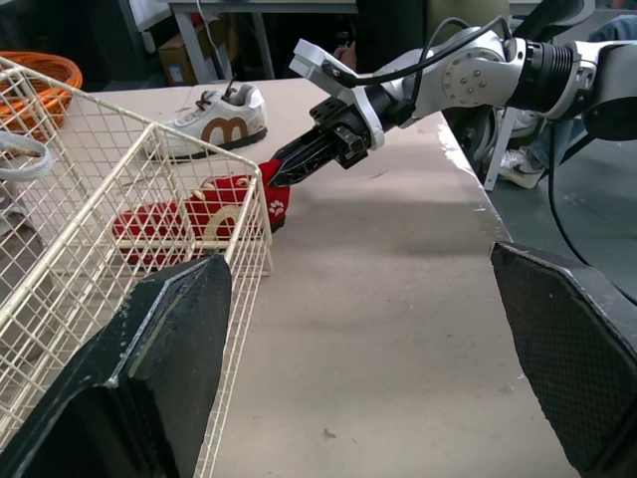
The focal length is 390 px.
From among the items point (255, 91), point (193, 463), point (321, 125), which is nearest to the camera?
point (193, 463)

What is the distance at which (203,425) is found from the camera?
0.076 meters

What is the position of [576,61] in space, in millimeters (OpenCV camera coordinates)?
(208, -142, 316)

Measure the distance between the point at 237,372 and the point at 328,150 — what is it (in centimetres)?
20.2

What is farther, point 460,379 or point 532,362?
point 460,379

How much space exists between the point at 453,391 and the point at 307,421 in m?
0.098

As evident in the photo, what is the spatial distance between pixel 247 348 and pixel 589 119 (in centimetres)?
34.3

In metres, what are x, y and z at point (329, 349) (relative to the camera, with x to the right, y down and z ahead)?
(0.007, 0.083, 0.288)

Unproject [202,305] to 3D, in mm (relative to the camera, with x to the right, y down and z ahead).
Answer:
(-23, 14, 77)

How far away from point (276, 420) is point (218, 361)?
0.619 ft

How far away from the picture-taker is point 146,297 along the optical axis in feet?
0.228

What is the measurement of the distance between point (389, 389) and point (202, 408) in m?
0.210

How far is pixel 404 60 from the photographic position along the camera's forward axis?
0.345m

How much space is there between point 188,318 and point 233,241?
0.493ft

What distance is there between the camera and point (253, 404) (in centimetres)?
26.0

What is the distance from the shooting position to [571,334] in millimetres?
69

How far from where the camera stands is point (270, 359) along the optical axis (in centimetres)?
28.4

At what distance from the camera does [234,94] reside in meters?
0.477

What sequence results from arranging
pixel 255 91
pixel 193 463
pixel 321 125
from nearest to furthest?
pixel 193 463 < pixel 321 125 < pixel 255 91

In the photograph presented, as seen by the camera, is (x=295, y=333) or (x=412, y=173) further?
(x=412, y=173)

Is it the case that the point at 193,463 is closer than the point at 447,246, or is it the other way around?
the point at 193,463

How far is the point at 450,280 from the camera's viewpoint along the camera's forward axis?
1.071 ft

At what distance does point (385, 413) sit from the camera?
250 mm
